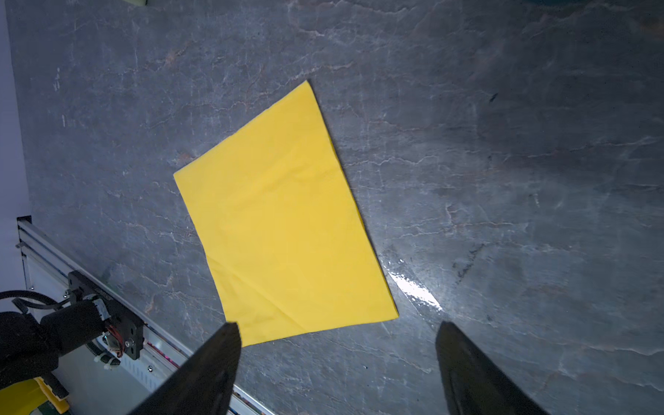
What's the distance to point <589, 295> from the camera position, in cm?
15.5
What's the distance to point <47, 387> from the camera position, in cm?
58.8
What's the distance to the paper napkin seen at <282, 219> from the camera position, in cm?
24.3
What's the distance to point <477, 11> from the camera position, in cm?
14.8
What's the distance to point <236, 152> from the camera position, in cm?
25.2
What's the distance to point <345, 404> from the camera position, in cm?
25.7
